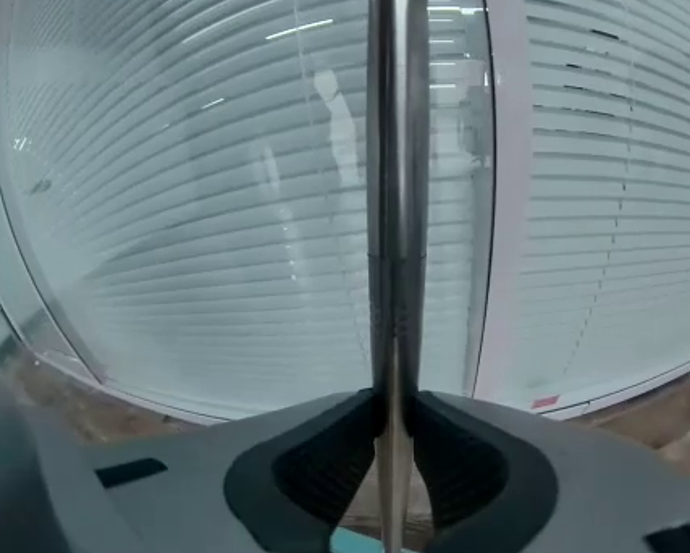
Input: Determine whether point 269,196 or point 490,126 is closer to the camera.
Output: point 490,126
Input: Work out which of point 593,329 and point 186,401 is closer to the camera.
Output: point 593,329
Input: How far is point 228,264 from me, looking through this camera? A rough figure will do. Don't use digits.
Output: two hundred eighty-five millimetres
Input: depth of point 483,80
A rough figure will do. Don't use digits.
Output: one hundred forty-four millimetres
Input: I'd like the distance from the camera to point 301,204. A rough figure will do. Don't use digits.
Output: two hundred thirty millimetres
